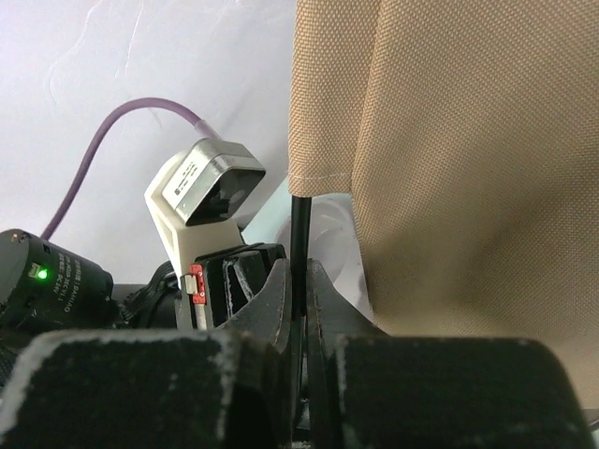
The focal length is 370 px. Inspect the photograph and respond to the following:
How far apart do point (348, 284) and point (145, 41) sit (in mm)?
406

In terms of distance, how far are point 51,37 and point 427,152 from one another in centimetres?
50.8

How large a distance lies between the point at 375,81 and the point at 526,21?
1.56 inches

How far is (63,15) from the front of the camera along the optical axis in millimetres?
426

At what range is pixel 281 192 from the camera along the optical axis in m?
0.607

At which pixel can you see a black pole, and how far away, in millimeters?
(299, 230), 123 millimeters

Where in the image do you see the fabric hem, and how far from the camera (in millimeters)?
(323, 182), 115 millimeters

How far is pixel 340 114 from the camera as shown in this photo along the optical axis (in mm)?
104

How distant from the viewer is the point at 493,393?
1.20 inches

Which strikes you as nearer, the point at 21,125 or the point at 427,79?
the point at 427,79

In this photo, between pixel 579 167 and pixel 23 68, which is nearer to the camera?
pixel 579 167

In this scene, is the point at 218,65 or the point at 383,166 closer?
the point at 383,166

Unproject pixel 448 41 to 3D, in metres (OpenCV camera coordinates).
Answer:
(0.038, -0.049, 0.095)

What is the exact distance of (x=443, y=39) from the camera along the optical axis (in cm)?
9.5

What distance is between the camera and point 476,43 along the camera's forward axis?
0.314ft

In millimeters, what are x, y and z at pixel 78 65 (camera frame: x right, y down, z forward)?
(-287, -205, 460)

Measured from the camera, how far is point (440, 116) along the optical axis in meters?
0.109

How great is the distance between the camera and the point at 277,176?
2.226 feet

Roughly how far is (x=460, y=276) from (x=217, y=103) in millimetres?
503
